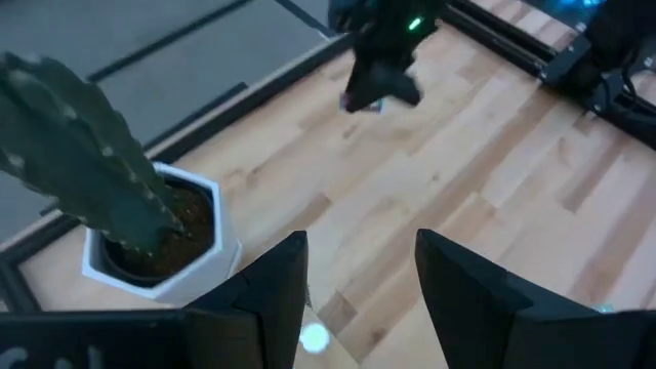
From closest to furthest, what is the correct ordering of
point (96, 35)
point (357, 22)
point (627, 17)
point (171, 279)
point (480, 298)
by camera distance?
point (480, 298) < point (171, 279) < point (357, 22) < point (627, 17) < point (96, 35)

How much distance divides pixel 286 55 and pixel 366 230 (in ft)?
5.122

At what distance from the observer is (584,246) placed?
48.1 centimetres

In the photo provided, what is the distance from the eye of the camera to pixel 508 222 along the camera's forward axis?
0.495 meters

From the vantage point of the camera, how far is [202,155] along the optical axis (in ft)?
1.749

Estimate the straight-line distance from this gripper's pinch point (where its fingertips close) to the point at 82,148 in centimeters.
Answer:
16.1

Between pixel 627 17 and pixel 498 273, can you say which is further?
pixel 627 17

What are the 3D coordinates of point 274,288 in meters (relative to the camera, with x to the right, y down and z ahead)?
(-0.012, 0.020, 0.067)

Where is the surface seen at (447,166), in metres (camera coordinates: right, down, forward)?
(0.188, -0.034, 0.537)

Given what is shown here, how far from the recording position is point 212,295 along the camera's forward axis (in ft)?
0.213

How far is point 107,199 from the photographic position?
0.213m

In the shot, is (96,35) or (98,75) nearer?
(98,75)

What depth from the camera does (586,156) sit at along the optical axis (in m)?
0.555

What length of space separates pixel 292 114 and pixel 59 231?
38.3cm

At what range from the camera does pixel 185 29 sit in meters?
1.875

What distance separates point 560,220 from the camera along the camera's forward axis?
498mm

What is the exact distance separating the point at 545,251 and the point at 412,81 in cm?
33.6

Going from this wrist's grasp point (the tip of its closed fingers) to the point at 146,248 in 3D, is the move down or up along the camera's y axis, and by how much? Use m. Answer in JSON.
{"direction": "down", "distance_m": 0.037}

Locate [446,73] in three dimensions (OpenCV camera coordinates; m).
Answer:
(0.221, -0.220, 0.636)

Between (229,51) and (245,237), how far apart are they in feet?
5.309

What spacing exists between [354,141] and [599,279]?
0.405 m

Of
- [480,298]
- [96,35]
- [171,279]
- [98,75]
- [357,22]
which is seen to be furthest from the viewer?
[96,35]

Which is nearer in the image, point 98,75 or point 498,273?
point 498,273

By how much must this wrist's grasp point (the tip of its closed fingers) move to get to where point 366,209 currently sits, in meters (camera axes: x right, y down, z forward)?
(0.042, 0.014, 0.389)

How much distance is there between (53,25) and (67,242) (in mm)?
2096

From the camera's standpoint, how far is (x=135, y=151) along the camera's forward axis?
230mm

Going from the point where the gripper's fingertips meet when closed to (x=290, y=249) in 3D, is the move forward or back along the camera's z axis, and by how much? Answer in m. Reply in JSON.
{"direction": "back", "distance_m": 0.020}
